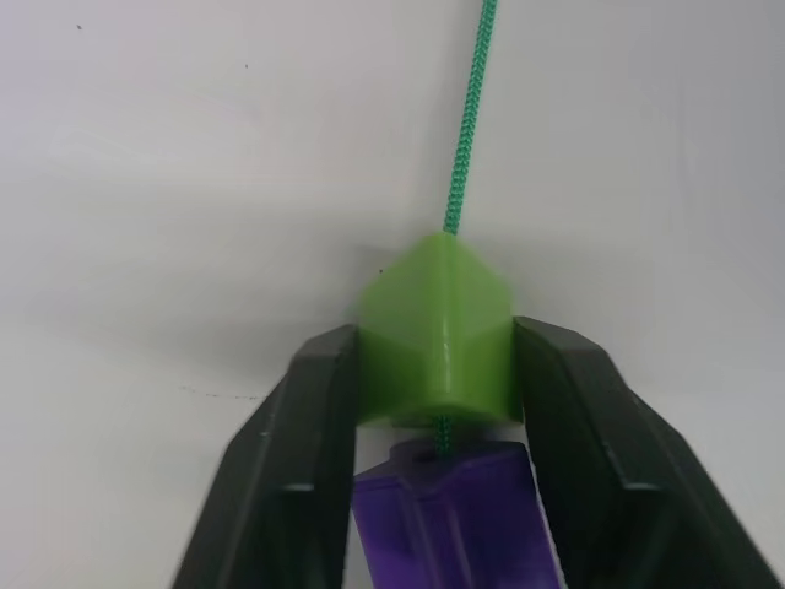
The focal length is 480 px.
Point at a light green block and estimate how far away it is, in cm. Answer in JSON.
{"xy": [437, 350], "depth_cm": 7.7}
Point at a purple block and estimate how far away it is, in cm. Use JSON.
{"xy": [444, 515], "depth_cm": 7.9}
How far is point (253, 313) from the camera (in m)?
0.109
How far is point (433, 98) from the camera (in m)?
0.110
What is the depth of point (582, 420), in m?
0.063
